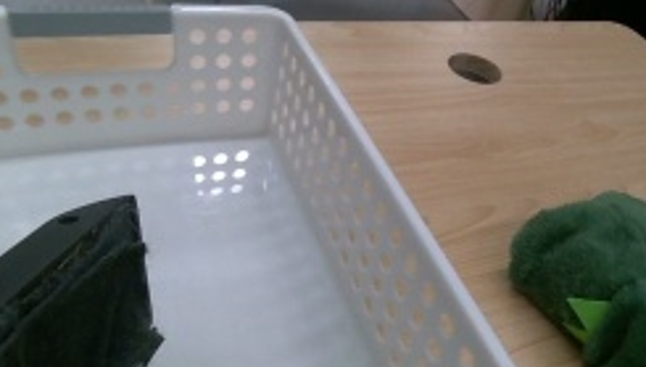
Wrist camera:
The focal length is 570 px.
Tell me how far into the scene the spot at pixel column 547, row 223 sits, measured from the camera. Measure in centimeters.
29.9

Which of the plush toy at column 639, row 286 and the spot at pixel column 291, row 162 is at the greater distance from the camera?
spot at pixel column 291, row 162

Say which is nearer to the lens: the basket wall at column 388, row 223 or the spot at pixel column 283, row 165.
basket wall at column 388, row 223

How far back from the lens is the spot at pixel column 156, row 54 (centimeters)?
44.1

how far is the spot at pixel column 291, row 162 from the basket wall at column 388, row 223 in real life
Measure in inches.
4.6

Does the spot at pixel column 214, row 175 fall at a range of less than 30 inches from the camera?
Yes.

